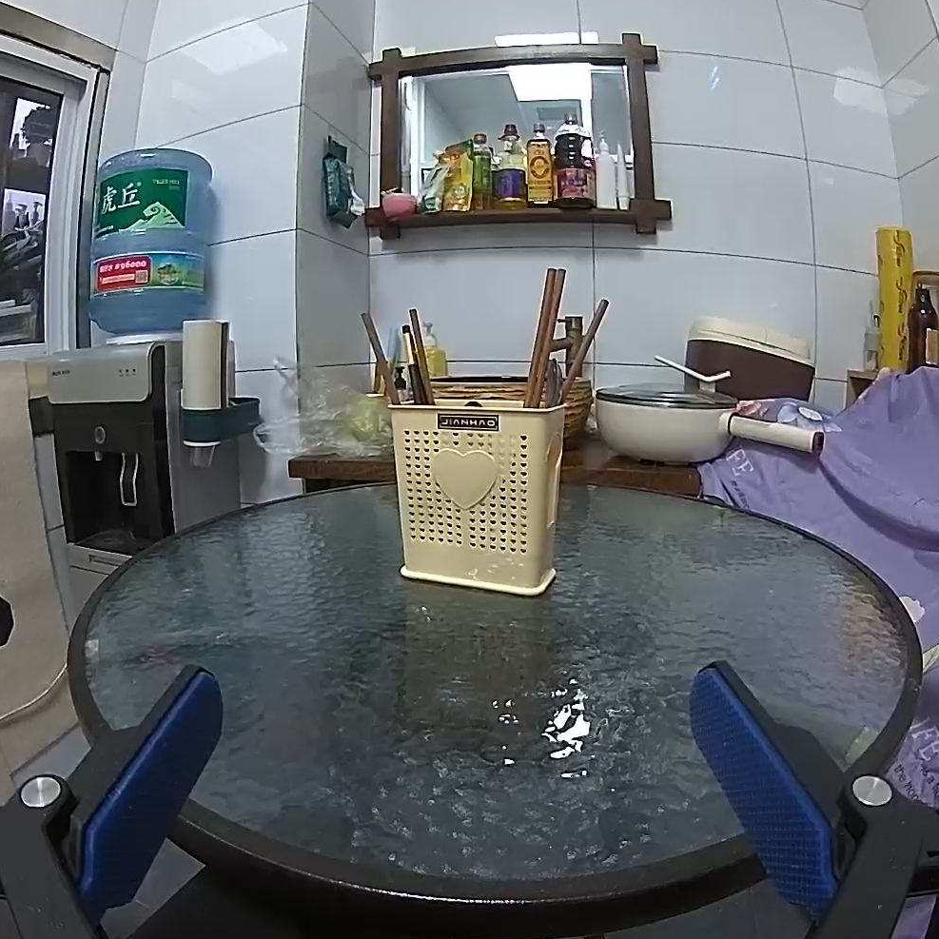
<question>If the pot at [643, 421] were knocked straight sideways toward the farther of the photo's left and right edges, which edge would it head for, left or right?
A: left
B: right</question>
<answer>A</answer>
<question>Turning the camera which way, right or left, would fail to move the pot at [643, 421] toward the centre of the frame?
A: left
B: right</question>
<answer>A</answer>
